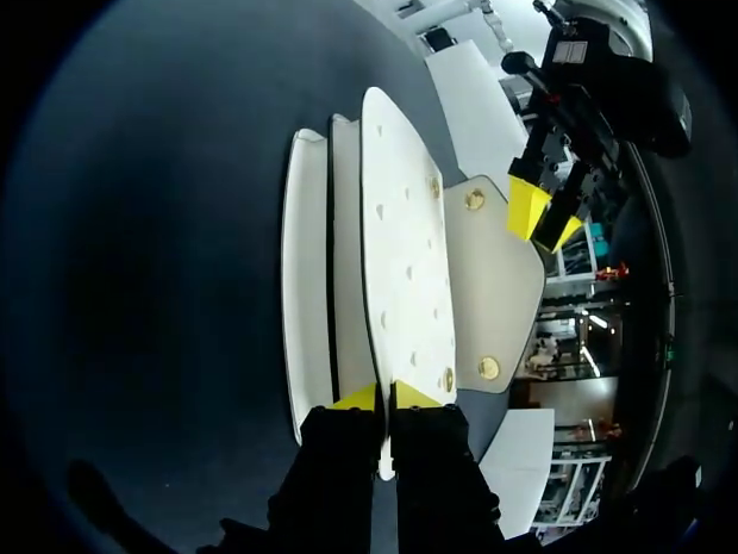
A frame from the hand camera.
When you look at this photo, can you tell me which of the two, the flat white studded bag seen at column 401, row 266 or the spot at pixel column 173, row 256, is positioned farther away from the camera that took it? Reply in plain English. Of the flat white studded bag seen at column 401, row 266 and the spot at pixel column 173, row 256, the one farther from the camera is the flat white studded bag seen at column 401, row 266.
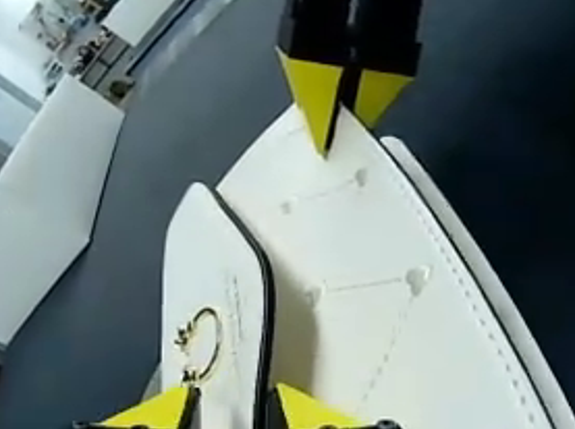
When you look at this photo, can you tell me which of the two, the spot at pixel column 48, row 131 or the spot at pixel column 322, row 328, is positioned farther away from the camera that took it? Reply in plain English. Of the spot at pixel column 48, row 131 and the spot at pixel column 322, row 328, the one farther from the camera is the spot at pixel column 48, row 131.
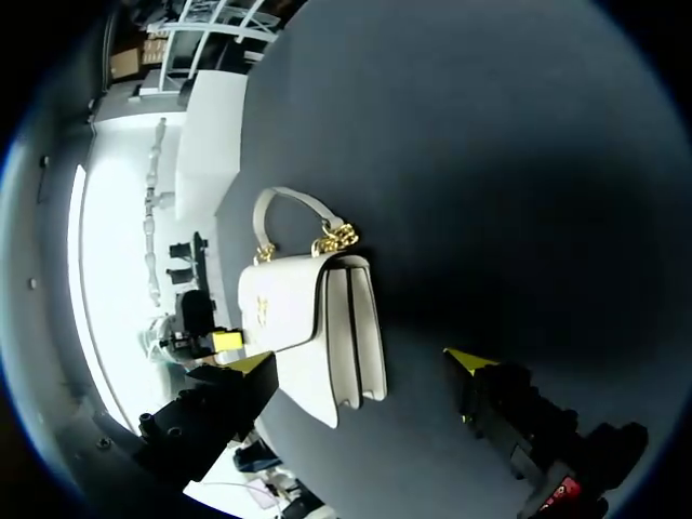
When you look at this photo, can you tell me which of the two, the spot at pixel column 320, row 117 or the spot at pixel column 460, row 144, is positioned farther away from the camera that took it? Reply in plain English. Of the spot at pixel column 320, row 117 and the spot at pixel column 460, row 144, the one farther from the camera is the spot at pixel column 320, row 117.
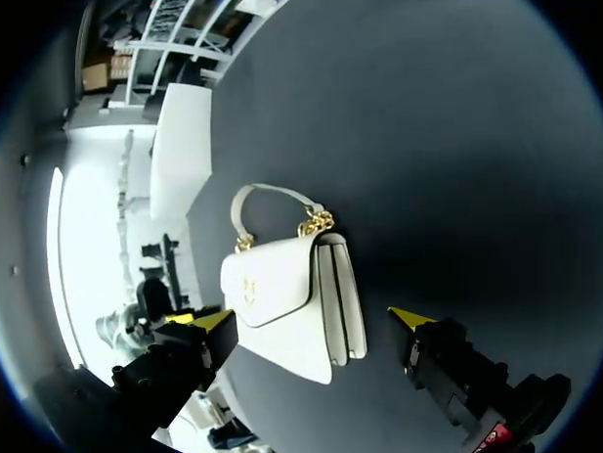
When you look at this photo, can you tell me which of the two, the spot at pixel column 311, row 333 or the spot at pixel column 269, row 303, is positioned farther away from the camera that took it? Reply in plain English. Of the spot at pixel column 311, row 333 and the spot at pixel column 269, row 303, the one farther from the camera is the spot at pixel column 269, row 303.
